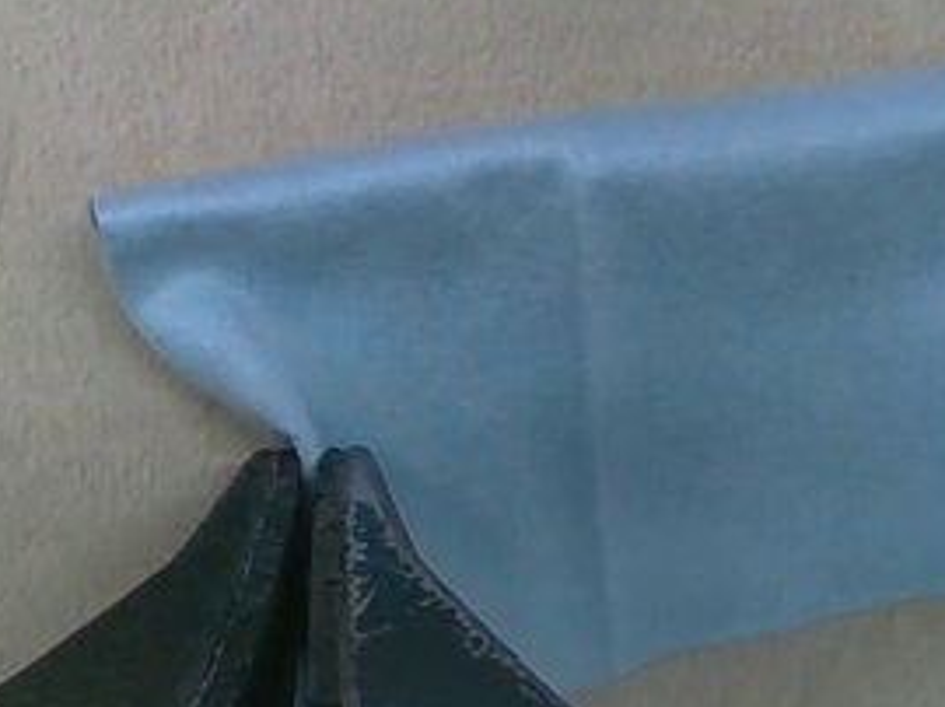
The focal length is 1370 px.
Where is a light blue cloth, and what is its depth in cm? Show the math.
Pixel: (691, 376)
Opposite edges: (668, 108), (743, 635)
Span in the image = sqrt((743 - 668)^2 + (635 - 108)^2) = 532 px
Actual span: about 6.6 cm
Depth = focal length * actual span / span in the image = 1370 * 6.6 / 532 = 17.0 cm
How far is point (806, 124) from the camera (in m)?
0.158
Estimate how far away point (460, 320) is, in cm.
15.3
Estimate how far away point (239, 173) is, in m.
0.147
